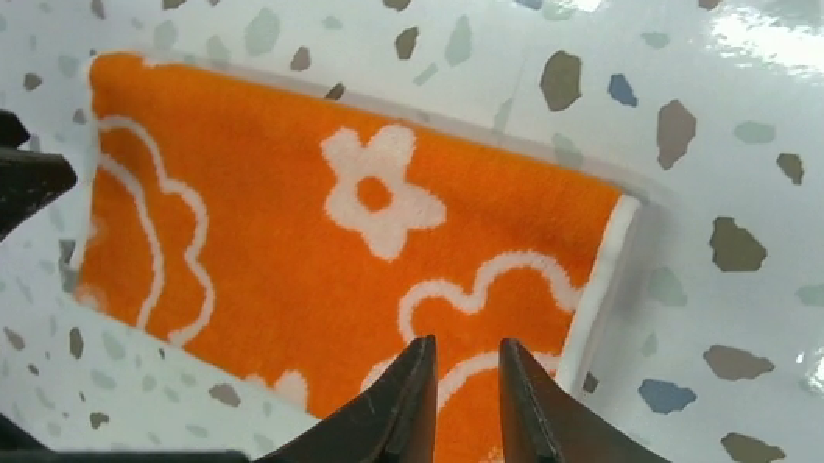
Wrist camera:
<question>how far is the orange towel at (284, 234) in front of gripper along the direction its pointing
A: 3 inches
B: 2 inches</question>
<answer>A</answer>
<question>Lateral shift needed to align the end effector with the orange towel at (284, 234)?
A: left 3 inches
B: right 3 inches</question>
<answer>A</answer>
